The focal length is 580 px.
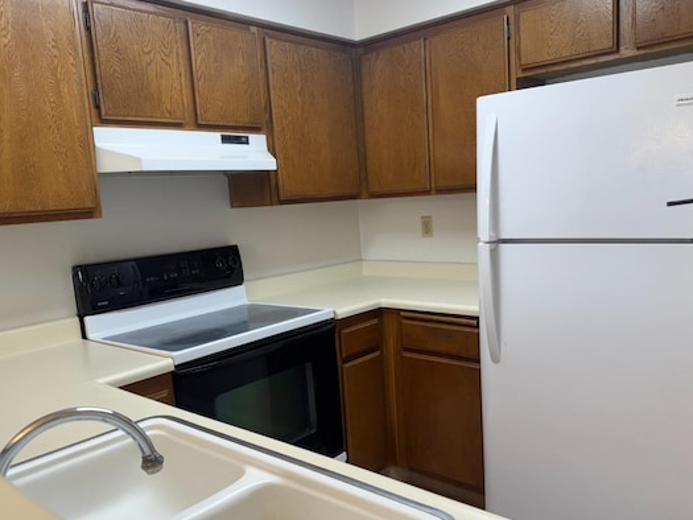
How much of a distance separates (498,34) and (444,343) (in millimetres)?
1282

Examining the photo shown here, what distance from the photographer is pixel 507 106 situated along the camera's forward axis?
1.86 metres

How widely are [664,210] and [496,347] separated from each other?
677mm

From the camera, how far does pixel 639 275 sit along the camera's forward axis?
1653mm

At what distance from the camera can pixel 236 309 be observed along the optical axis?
8.37ft

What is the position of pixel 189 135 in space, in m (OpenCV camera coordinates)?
(-0.59, -0.47, 2.19)

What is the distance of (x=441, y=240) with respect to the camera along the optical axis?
3.01 metres

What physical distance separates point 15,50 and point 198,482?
142 centimetres

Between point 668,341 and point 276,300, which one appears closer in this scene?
point 668,341

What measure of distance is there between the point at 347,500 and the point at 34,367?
4.46 feet

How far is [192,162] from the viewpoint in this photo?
6.74 feet

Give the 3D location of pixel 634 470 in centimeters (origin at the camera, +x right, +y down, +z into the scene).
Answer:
(86, 63, 172)

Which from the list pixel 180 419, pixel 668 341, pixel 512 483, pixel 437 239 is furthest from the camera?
pixel 437 239

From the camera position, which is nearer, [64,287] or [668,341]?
[668,341]

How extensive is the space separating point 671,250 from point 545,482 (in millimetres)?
867

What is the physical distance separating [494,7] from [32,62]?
1739 mm

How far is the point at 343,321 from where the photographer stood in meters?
2.38

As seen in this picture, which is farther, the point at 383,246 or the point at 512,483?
the point at 383,246

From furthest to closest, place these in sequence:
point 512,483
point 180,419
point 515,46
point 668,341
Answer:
point 515,46, point 512,483, point 668,341, point 180,419

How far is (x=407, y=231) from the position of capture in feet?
10.4

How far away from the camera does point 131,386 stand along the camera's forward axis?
169 cm

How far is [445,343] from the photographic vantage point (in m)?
2.32

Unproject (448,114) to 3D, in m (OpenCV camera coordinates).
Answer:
(0.45, -0.64, 2.58)
